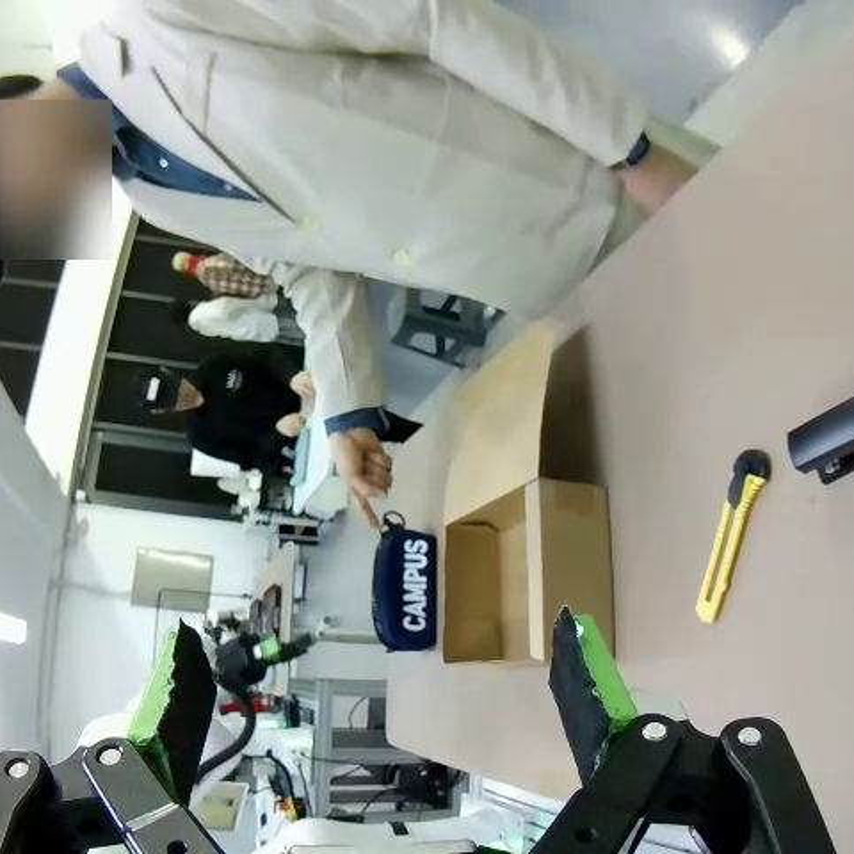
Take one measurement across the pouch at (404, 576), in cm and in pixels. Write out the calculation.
Real size ≈ 21.4 cm
Edges: (404, 523), (404, 652)
Apparent size = 652 - 523 = 129 px
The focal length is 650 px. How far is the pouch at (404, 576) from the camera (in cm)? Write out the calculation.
Depth = focal length · real size / apparent size = 650 · 21.4 / 129 = 107.8 cm
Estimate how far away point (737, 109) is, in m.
1.415
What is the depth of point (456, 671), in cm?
94.5
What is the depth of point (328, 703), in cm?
229.4
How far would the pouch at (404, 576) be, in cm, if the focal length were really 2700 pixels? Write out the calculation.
Depth = focal length · real size / apparent size = 2700 · 21.4 / 129 = 447.9 cm
